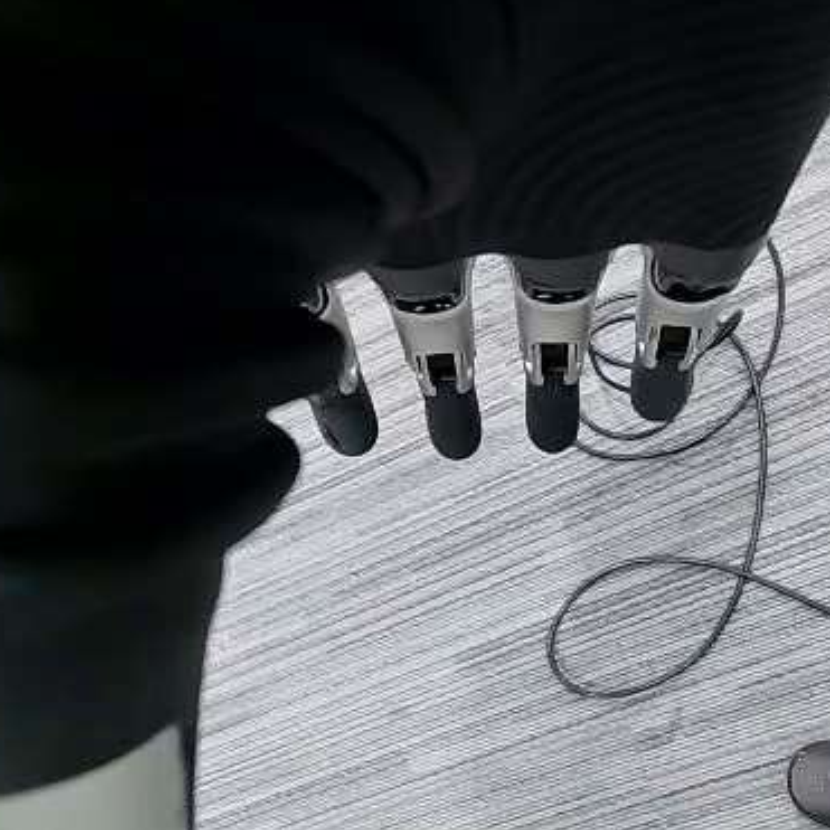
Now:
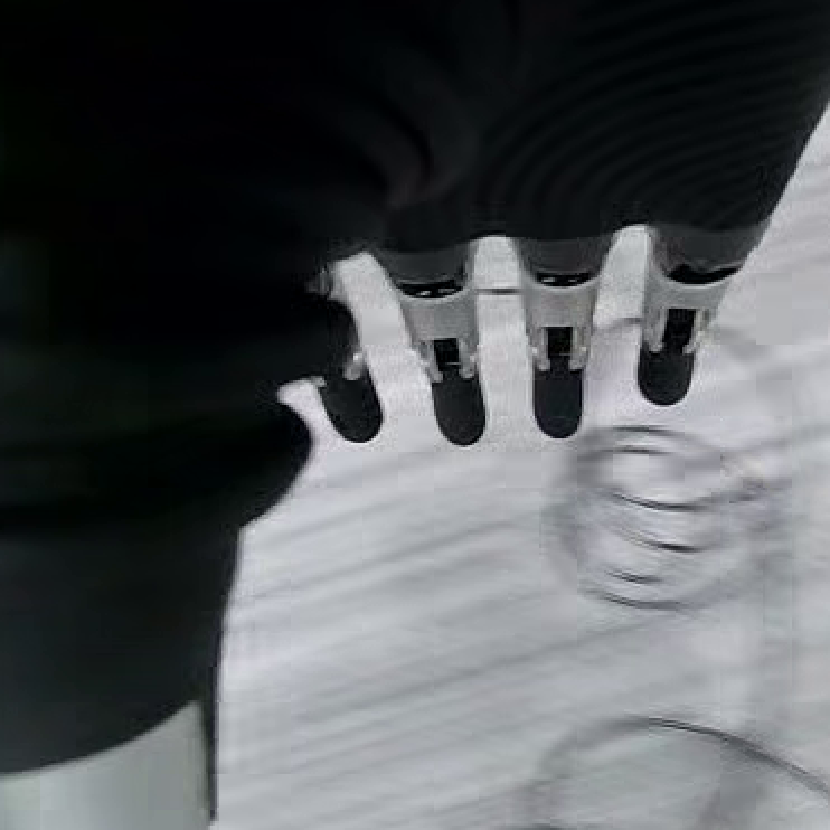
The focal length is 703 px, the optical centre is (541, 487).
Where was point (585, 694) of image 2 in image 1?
[589, 542]
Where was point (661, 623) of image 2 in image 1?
[654, 471]
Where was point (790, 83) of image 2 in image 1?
on the gripper
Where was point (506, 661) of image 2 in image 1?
[517, 520]
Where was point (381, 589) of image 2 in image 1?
[403, 470]
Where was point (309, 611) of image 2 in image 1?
[345, 496]
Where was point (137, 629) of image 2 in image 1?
on the gripper
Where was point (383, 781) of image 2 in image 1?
[421, 633]
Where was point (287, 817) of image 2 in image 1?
[345, 670]
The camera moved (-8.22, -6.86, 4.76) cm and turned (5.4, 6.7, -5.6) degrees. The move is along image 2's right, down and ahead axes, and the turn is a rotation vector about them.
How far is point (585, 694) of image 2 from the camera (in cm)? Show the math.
Match in image 1: (589, 542)
Lens distortion: small
Corrected for the turn = (589, 542) rotated by (-5.4, -6.7, 5.6) degrees = (498, 610)
Disparity in x = 498 - 585 = -87 px
Pixels from centre = 498 - 541 = -43 px
Depth = (focal length × move right - pixels from centre × move ahead) / disparity = (703 × (-8.22) - (-43) × 4.76) / (-87) = (-5778.66 - (-204.68)) / (-87) = -5573.98 / (-87) = 64.1 cm
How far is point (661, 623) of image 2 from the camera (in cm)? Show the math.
Match in image 1: (654, 471)
Lens distortion: small
Corrected for the turn = (654, 471) rotated by (-5.4, -6.7, 5.6) degrees = (569, 544)
Disparity in x = 569 - 661 = -92 px
Pixels from centre = 569 - 541 = 28 px
Depth = (focal length × move right - pixels from centre × move ahead) / disparity = (703 × (-8.22) - 28 × 4.76) / (-92) = (-5778.66 - 133.28) / (-92) = -5911.94 / (-92) = 64.3 cm
